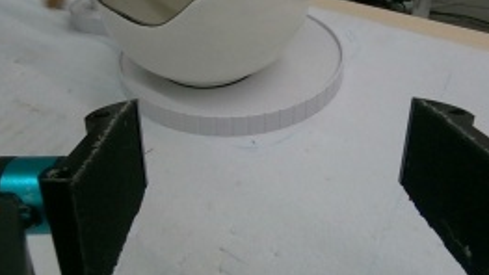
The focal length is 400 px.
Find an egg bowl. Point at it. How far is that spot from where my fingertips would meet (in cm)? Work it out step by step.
Where the fingertips would meet: at (272, 179), depth: about 11.2 cm
Egg bowl: at (207, 0), depth: about 19.8 cm
Forward = object depth - fingertip depth = 19.8 - 11.2 = 8.6 cm
Right of the fingertips: about -2.5 cm
Down from the fingertips: about -8.1 cm
Straight-line distance = sqrt(forward^2 + right^2 + down^2) = sqrt(8.6^2 + (-2.5)^2 + (-8.1)^2) = 12.1 cm
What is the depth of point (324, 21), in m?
0.364
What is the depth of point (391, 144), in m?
0.247
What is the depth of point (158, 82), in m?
0.272
